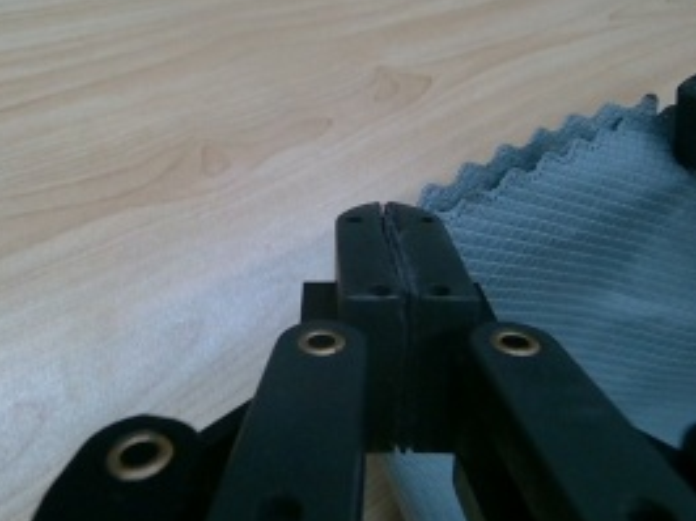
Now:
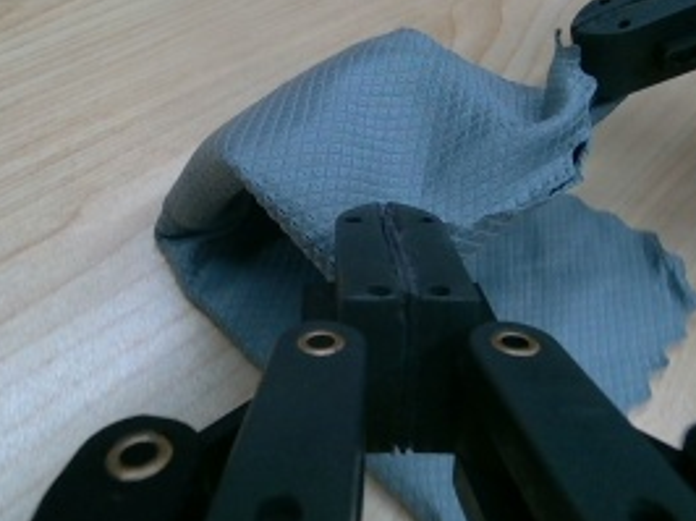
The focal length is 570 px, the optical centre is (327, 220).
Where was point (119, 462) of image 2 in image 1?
on the gripper
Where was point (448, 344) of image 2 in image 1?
on the gripper
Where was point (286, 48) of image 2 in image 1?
hidden
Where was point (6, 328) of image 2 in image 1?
out of view
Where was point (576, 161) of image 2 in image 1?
moved
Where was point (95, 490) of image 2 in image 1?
on the gripper
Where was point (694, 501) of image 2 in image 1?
on the gripper
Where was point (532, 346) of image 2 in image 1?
on the gripper
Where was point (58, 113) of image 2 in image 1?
hidden
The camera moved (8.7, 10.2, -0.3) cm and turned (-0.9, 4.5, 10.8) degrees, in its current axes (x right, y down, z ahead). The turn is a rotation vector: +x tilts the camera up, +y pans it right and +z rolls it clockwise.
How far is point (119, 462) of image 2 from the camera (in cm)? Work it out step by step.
Same point in image 1: it moves with the camera, so can't triangulate
Depth ≈ 5.6 cm
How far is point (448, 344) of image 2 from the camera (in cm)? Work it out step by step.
Same point in image 1: it moves with the camera, so can't triangulate
Depth ≈ 7.7 cm
